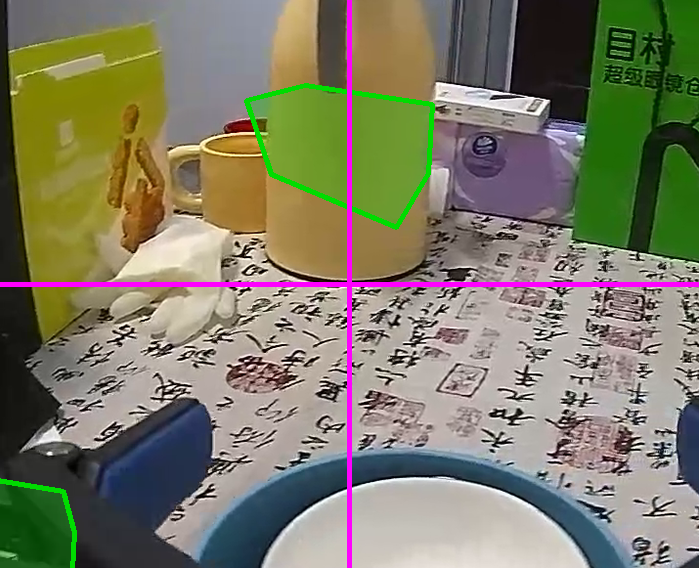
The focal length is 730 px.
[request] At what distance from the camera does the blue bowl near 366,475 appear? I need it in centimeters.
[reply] I'd say 28.7 cm.
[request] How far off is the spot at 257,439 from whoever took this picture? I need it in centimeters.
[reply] Close to 41.1 cm.
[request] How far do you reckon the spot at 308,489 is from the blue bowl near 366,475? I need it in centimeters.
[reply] The distance is about 2.4 cm.
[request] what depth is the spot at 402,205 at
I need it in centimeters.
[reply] I'd say 59.6 cm.
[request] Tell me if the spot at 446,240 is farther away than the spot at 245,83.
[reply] no
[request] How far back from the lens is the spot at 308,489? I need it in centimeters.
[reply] That's 27.9 cm.
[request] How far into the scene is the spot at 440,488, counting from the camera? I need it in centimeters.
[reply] The spot at 440,488 sits about 27.1 cm away.
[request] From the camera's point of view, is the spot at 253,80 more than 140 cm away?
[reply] yes
